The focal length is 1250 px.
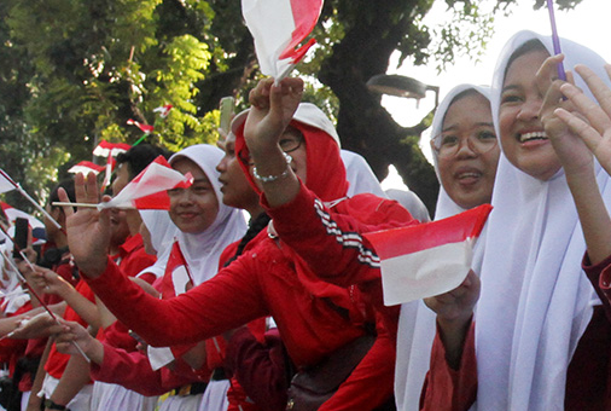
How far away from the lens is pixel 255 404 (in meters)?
3.97

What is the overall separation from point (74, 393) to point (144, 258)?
812 millimetres

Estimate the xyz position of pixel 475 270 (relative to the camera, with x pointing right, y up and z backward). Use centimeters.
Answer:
(38, -14, -276)

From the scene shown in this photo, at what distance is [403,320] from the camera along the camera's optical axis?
114 inches

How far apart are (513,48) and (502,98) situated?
0.12m

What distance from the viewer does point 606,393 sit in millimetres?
2416

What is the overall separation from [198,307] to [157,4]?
12.2 metres

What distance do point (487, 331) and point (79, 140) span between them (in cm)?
1356

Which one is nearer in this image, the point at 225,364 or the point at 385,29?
the point at 225,364

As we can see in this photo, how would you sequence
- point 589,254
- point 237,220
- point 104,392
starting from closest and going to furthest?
point 589,254 < point 237,220 < point 104,392

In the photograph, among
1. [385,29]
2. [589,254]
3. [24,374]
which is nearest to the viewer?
[589,254]

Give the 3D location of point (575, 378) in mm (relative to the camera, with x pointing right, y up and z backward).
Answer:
(528, -339, -2424)

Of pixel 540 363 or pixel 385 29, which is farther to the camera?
pixel 385 29

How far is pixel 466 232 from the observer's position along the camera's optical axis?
2258 millimetres

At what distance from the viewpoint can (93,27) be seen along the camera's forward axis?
1559cm

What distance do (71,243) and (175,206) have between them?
126 cm

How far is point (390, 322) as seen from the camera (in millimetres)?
3138

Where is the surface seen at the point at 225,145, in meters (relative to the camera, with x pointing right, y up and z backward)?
(-0.25, 0.18, -3.89)

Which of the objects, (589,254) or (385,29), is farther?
(385,29)

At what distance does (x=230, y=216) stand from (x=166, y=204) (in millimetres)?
797

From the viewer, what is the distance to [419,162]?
13.1 metres

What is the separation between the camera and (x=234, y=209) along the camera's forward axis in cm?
486

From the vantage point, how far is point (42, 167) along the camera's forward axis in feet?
65.1
